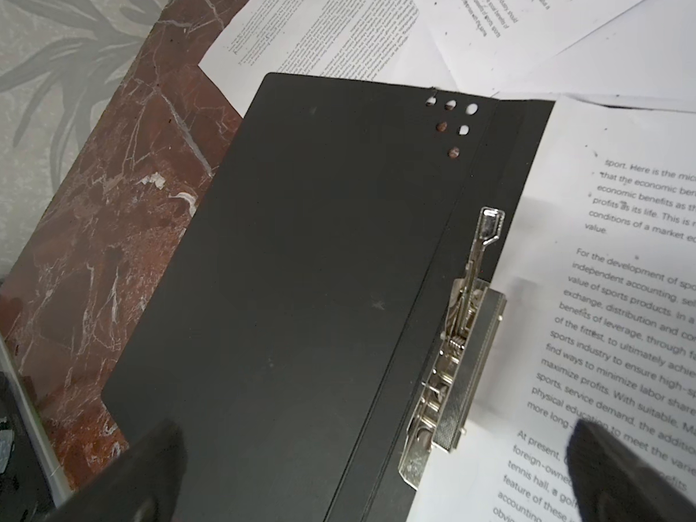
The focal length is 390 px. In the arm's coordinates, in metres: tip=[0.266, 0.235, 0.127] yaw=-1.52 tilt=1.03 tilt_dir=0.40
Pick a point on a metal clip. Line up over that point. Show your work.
Metal clip: pixel (441, 406)
Going straight down, the gripper lands at: (487, 432)
Gap right in the image: about -0.014 m
Gap up in the image: about 0.010 m
Image right, in the arm's axes = (cos(yaw), sin(yaw)) = (cos(-1.52), sin(-1.52)) = (0.051, -0.999)
Image up, in the arm's axes = (-sin(yaw), cos(yaw)) = (0.999, 0.051)
Move = gap right * image right + gap up * image up = -0.014 * (0.051, -0.999) + 0.010 * (0.999, 0.051) = (0.009, 0.014) m
Goal = tip + move = (0.266, 0.235) + (0.009, 0.014) = (0.275, 0.249) m
Length of the move = sqrt(0.009^2 + 0.014^2) = 0.017 m
Lined up already (within 0.02 m)? 0.017 < 0.02, so yes
